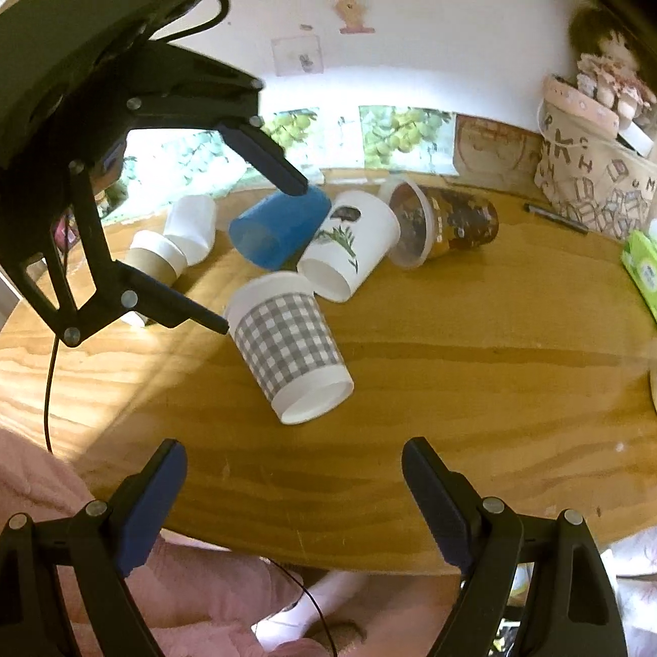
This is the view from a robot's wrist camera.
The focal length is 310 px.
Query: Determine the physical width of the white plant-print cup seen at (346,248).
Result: 5.7 cm
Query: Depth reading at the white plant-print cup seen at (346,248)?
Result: 23.3 cm
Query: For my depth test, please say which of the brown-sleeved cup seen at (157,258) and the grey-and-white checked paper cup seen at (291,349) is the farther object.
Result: the brown-sleeved cup
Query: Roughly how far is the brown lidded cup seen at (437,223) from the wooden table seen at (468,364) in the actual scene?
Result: 11.8 cm
